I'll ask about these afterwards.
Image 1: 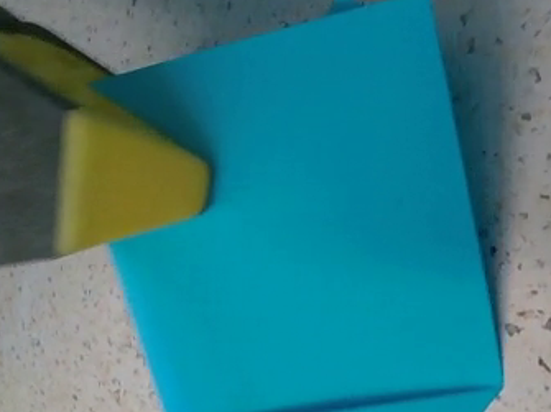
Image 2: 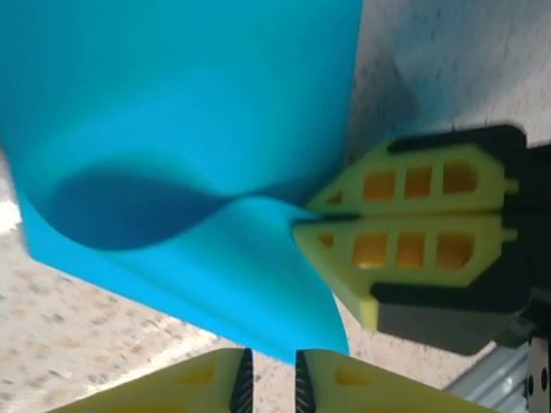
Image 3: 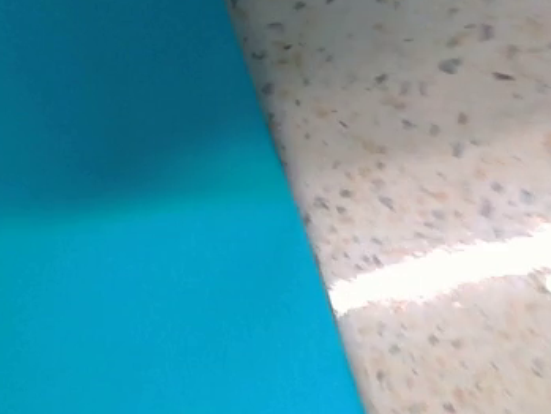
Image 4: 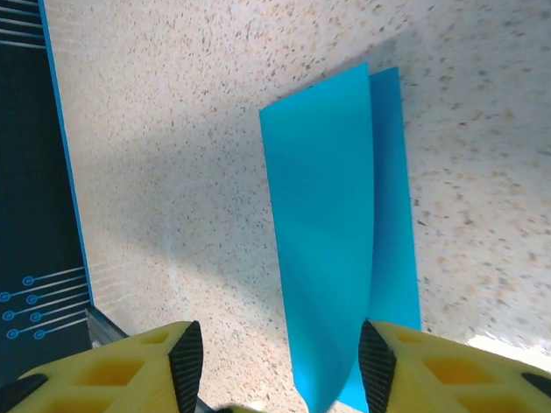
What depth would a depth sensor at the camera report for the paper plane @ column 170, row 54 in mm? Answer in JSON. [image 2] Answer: {"estimate_mm": 126}
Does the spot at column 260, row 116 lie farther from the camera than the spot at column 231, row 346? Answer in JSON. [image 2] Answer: {"estimate": false}
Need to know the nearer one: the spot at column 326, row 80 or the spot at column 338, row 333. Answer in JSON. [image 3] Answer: {"estimate": "spot at column 326, row 80"}
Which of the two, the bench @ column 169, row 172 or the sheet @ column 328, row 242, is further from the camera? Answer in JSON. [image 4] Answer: {"estimate": "bench"}
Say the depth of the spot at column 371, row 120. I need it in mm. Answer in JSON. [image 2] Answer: {"estimate_mm": 180}
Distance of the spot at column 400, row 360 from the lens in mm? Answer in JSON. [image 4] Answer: {"estimate_mm": 67}
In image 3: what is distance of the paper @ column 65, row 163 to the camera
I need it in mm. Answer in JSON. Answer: {"estimate_mm": 134}
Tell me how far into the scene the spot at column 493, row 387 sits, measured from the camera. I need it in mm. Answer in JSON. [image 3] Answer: {"estimate_mm": 157}
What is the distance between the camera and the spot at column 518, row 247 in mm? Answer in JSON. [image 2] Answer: {"estimate_mm": 133}
